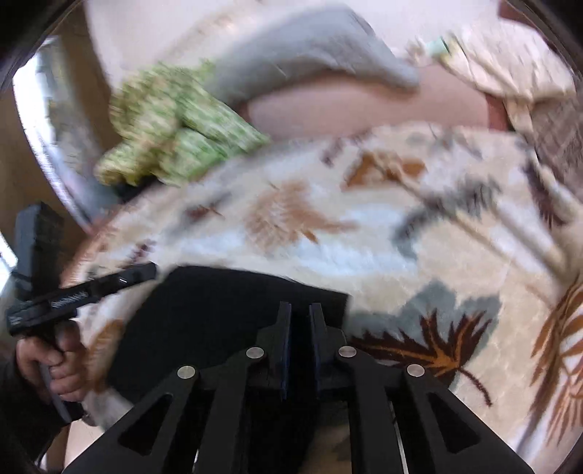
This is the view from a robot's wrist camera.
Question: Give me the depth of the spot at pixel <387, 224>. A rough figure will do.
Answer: Estimated at 0.22 m.

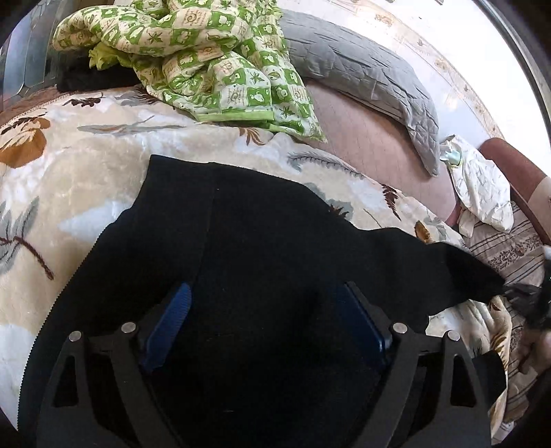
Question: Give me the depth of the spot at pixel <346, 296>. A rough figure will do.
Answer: Estimated at 0.11 m.

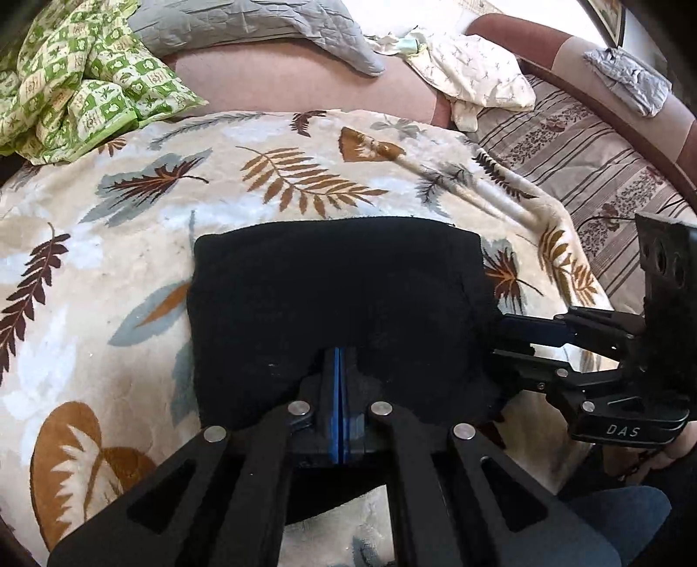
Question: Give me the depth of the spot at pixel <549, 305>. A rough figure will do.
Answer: Estimated at 0.23 m.

